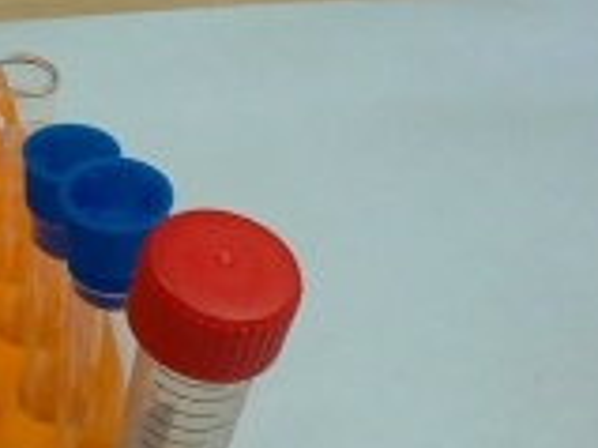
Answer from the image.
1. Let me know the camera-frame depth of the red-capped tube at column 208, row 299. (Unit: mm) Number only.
95
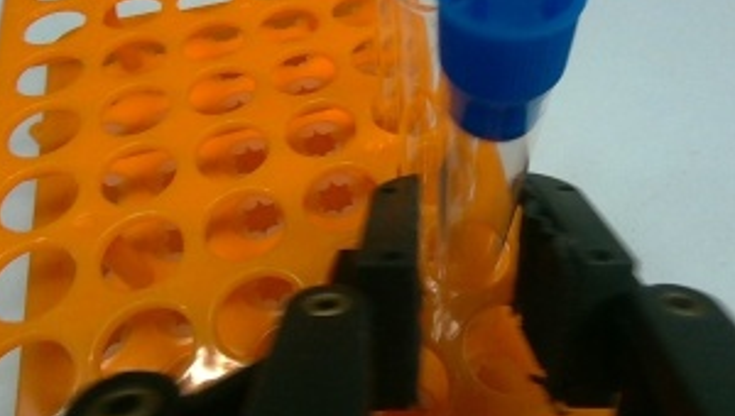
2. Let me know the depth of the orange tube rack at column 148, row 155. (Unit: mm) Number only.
139
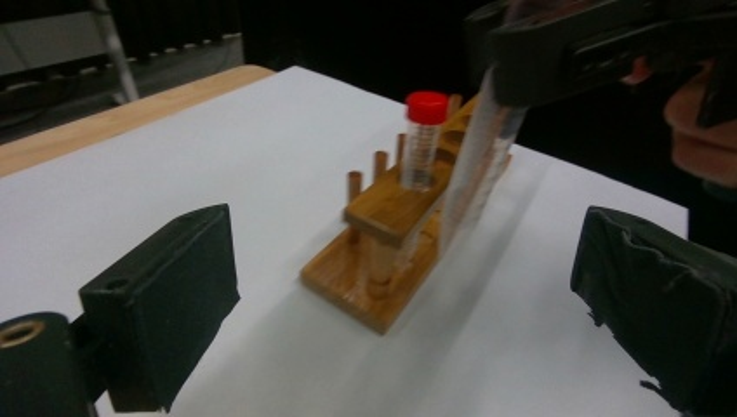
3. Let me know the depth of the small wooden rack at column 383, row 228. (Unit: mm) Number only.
180
